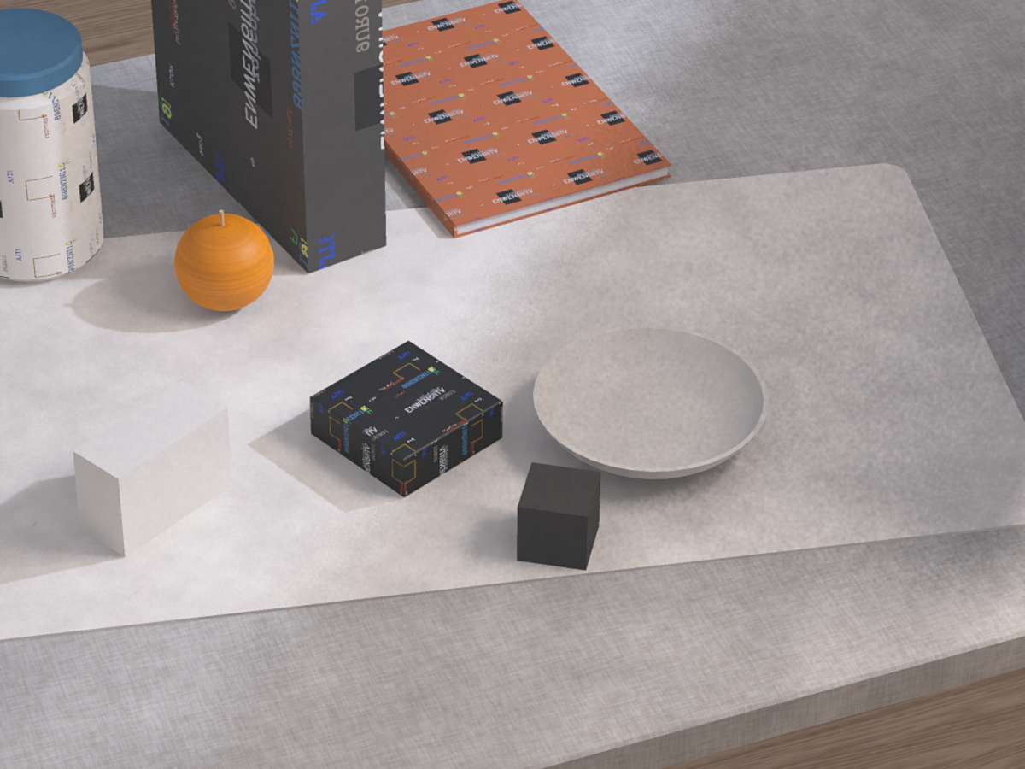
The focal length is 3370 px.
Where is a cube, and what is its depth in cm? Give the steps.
Location: (558, 516)
Endpoints: (551, 564), (565, 466)
Span in pixels = √((565 - 551)² + (564 - 466)²) = 99 px
Physical span ≈ 5.5 cm
Distance from the camera = focal length × physical span / span in pixels = 3370 × 5.5 / 99 = 187.2 cm
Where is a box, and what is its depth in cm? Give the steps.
Location: (406, 418)
Endpoints: (342, 455), (468, 379)
Span in pixels = √((468 - 342)² + (455 - 379)²) = 147 px
Physical span ≈ 8.5 cm
Distance from the camera = focal length × physical span / span in pixels = 3370 × 8.5 / 147 = 194.9 cm
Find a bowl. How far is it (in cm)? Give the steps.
Location: (651, 401)
Endpoints: (534, 402), (768, 402)
Span in pixels = 768 - 534 = 234 px
Physical span ≈ 13.4 cm
Distance from the camera = focal length × physical span / span in pixels = 3370 × 13.4 / 234 = 193.0 cm
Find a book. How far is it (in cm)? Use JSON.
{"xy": [502, 120], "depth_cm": 218.1}
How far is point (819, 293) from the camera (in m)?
2.052
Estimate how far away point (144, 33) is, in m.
3.643
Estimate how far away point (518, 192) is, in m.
2.117
